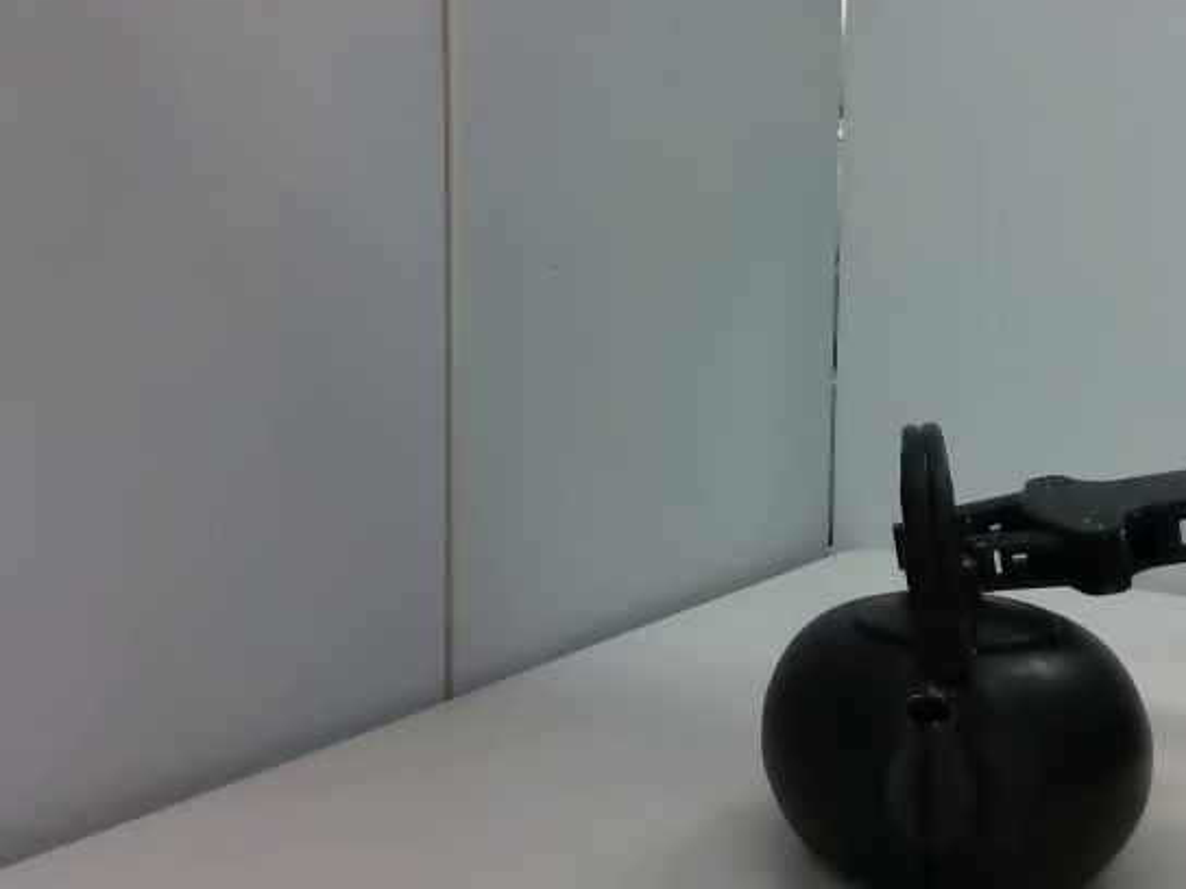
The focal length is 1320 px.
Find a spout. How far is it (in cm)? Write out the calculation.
Location: (932, 792)
Edges: (890, 773), (971, 773)
Size in pixels = 971 - 890 = 81 px
Real size ~ 2.6 cm
Depth = focal length * real size / size in pixels = 1320 * 2.6 / 81 = 42.4 cm
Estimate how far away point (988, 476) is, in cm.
92.3
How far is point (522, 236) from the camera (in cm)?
67.4
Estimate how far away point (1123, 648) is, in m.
0.743
